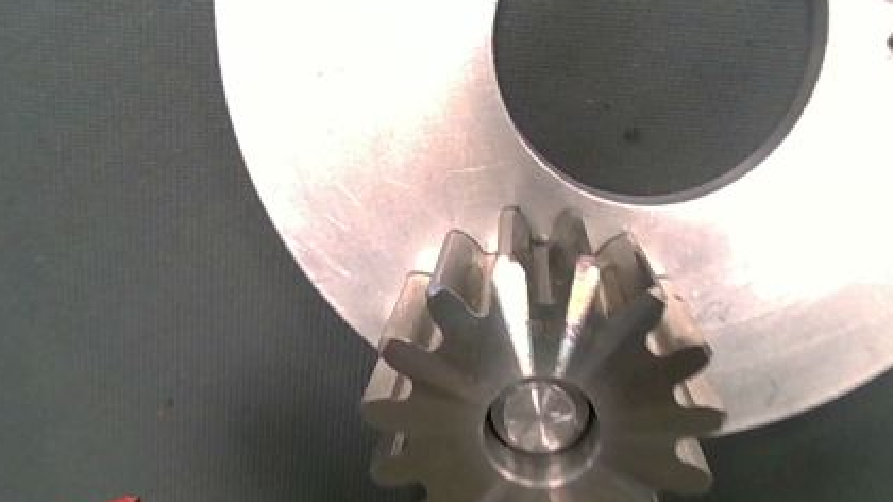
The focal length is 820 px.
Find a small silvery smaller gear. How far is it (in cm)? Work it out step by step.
Position in the image: (541, 394)
Opposite edges: (380, 346), (697, 444)
Apparent size = sqrt((697 - 380)^2 + (444 - 346)^2) = 332 px
True size: about 4.6 cm
Distance = focal length * true size / apparent size = 820 * 4.6 / 332 = 11.4 cm
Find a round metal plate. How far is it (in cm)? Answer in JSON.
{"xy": [830, 260], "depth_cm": 13.1}
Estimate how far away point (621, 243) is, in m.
0.13
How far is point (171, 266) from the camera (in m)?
0.14
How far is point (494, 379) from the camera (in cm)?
10.7
